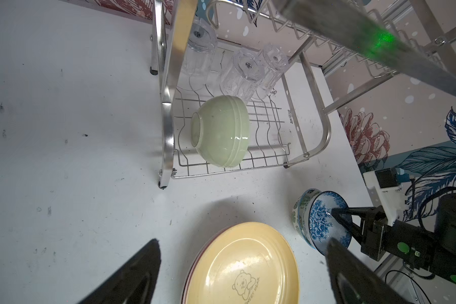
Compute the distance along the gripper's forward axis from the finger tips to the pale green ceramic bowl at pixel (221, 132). 16.2 cm
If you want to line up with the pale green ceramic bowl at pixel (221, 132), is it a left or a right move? Left
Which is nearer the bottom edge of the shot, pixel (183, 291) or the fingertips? Pixel (183, 291)
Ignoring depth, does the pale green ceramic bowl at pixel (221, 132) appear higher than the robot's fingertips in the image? Yes
